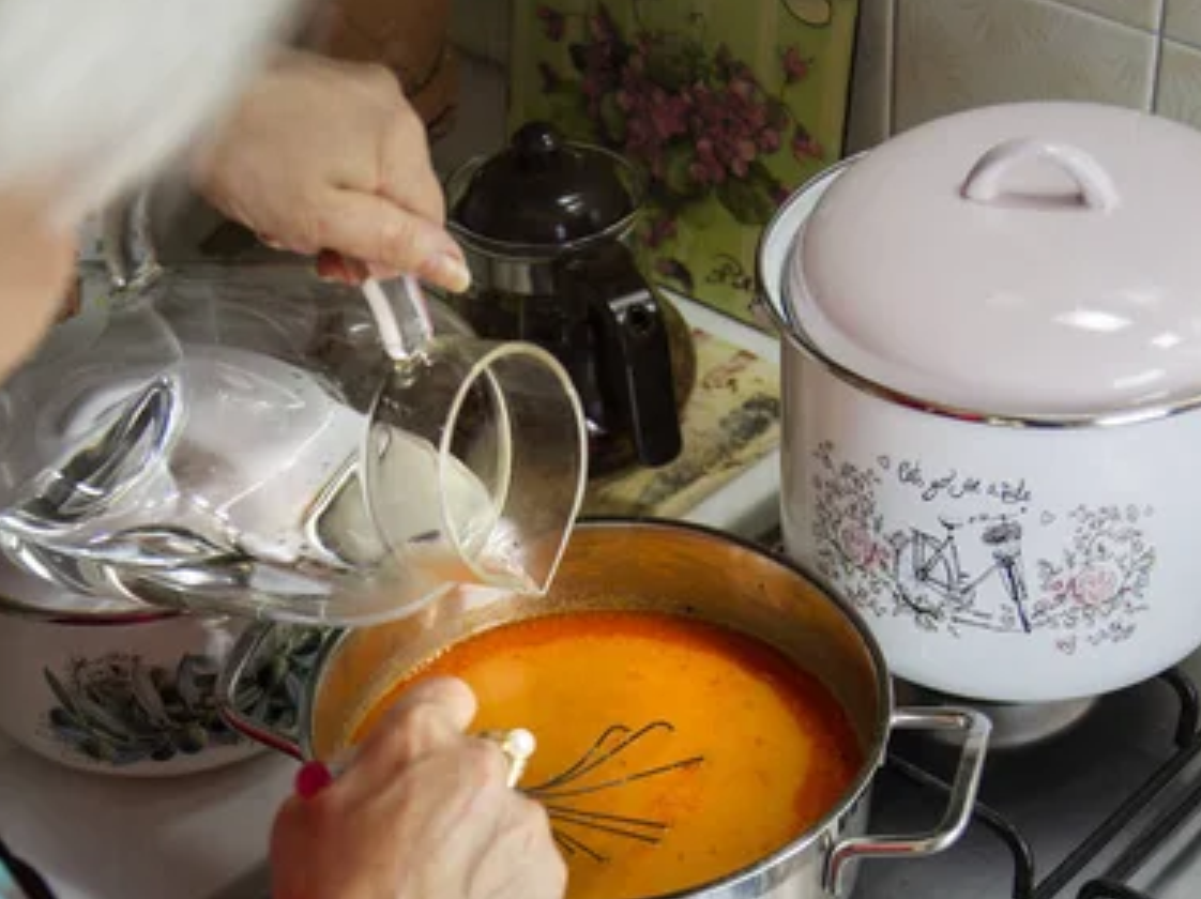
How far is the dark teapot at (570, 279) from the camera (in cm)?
98.6
